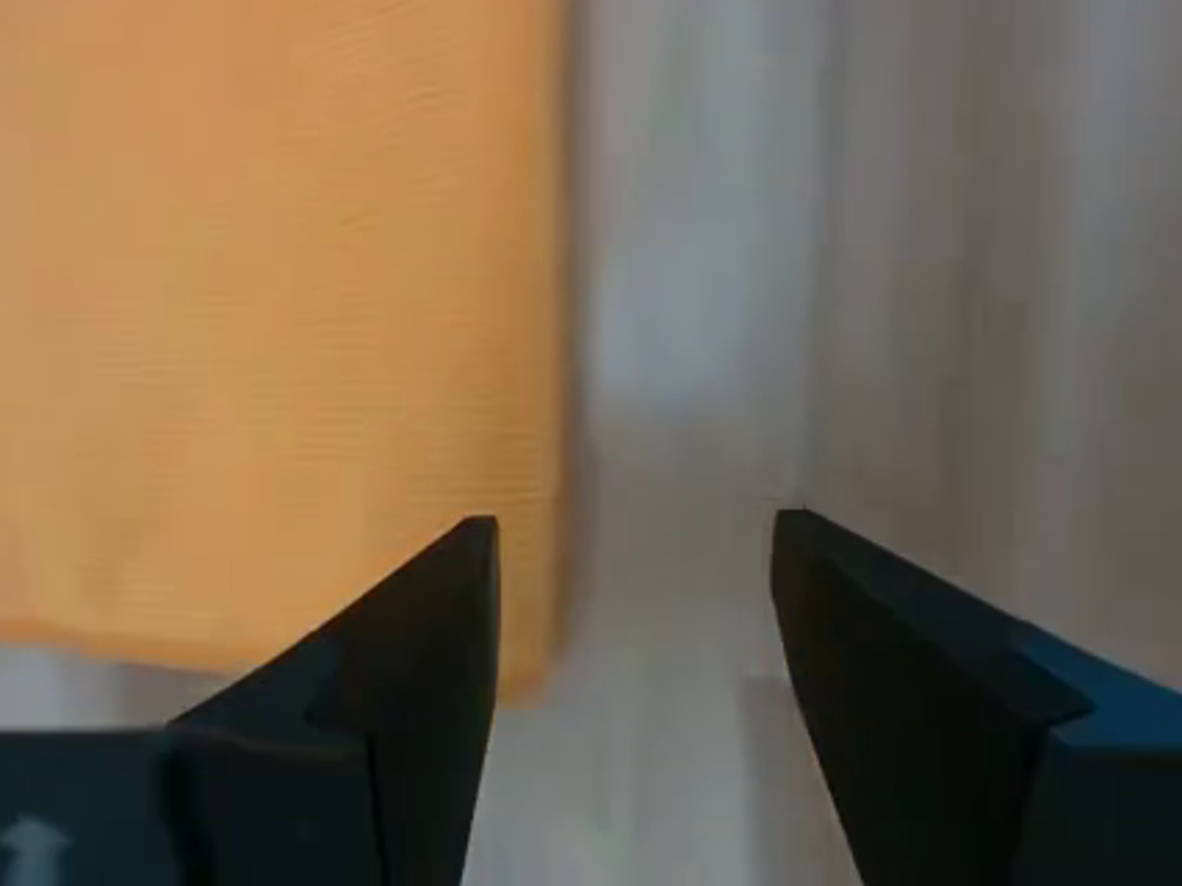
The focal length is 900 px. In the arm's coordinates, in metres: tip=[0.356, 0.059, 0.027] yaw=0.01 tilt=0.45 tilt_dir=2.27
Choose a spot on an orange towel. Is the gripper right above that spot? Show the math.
Orange towel: pixel (142, 125)
Going straight down, the gripper lands at: (675, 515)
Gap right in the image: about -0.096 m
Gap up in the image: about 0.068 m
Image right, in the arm's axes = (cos(yaw), sin(yaw)) = (cos(0.01), sin(0.01)) = (1.000, 0.010)
Image up, in the arm's axes = (-sin(yaw), cos(yaw)) = (-0.010, 1.000)
Move = gap right * image right + gap up * image up = -0.096 * (1.000, 0.010) + 0.068 * (-0.010, 1.000) = (-0.097, 0.067) m
Target = tip + move = (0.356, 0.059) + (-0.097, 0.067) = (0.259, 0.126) m
Length of the move = sqrt((-0.097)^2 + 0.067^2) = 0.118 m
Lined up (within 0.02 m)? 0.118 >= 0.02, so no
